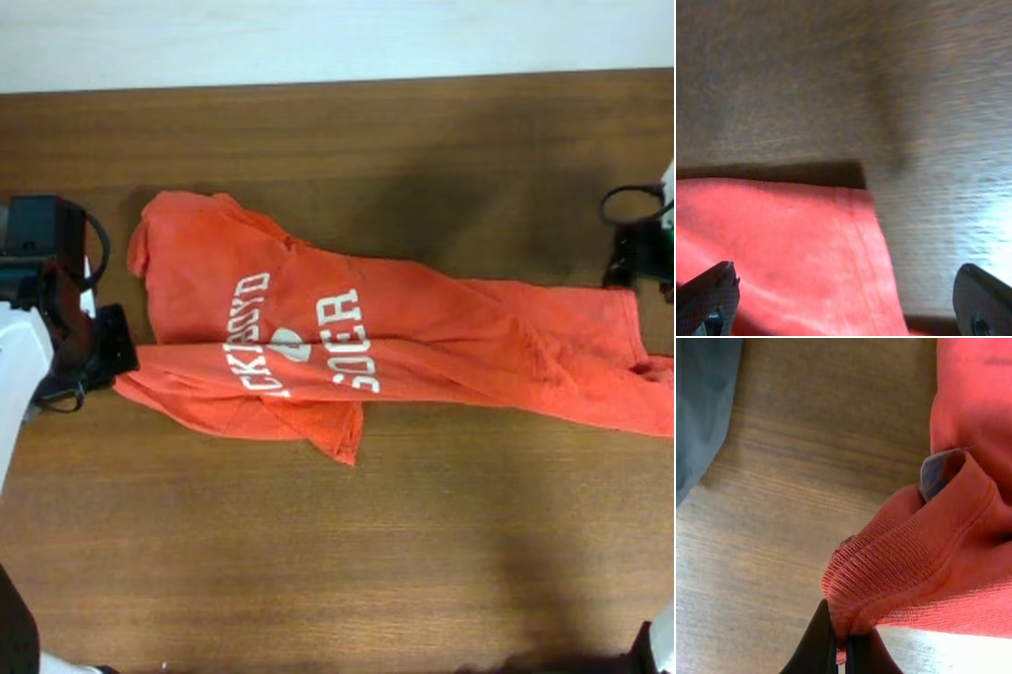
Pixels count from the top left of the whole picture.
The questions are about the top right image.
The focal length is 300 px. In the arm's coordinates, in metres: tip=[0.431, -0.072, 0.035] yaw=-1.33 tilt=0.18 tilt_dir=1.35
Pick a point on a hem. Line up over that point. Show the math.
Hem: at (858, 252)
Spot straight below the gripper: (861, 213)
Offset right in the image ≈ -0.001 m
Offset up in the image ≈ -0.020 m
Image right, in the arm's axes = (cos(yaw), sin(yaw)) = (cos(-1.33), sin(-1.33)) = (0.238, -0.971)
Image up, in the arm's axes = (-sin(yaw), cos(yaw)) = (0.971, 0.238)
Move = offset right × image right + offset up × image up = -0.001 × (0.238, -0.971) + (-0.020) × (0.971, 0.238) = (-0.020, -0.004) m
Target = tip + move = (0.431, -0.072) + (-0.020, -0.004) = (0.411, -0.076) m
Distance to move = √((-0.020)² + (-0.004)²) = 0.02040 m
Lined up before the move (within 0.02 m)? 0.02040 ≥ 0.02, so no
